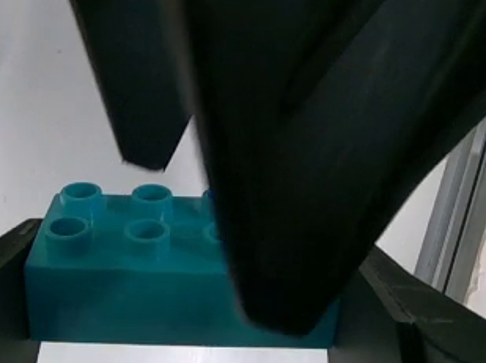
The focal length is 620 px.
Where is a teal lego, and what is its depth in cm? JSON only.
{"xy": [154, 275], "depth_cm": 12.2}
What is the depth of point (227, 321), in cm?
12.7
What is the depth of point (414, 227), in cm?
41.8
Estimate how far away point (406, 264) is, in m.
0.416
